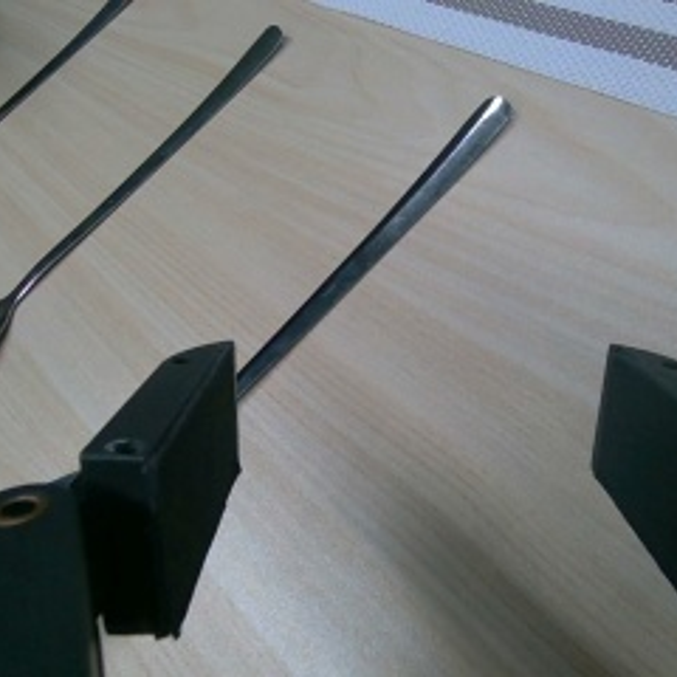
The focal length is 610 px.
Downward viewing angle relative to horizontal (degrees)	57
